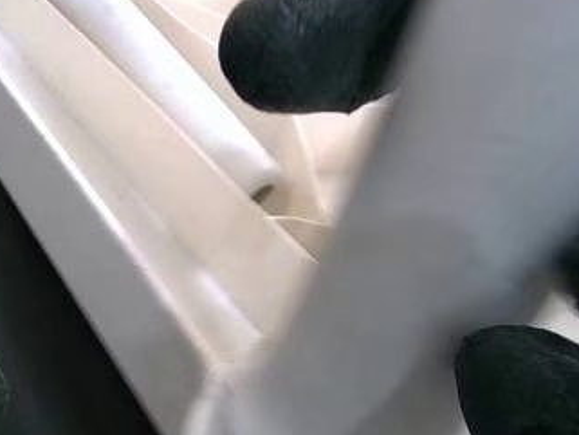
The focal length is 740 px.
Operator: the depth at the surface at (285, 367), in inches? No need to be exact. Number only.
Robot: 4
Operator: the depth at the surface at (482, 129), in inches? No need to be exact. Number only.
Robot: 4
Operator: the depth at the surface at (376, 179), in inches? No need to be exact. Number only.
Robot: 4
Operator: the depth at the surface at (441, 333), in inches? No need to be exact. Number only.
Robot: 4
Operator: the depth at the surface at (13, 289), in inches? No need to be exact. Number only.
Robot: 8
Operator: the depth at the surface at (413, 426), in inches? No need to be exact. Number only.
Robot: 4
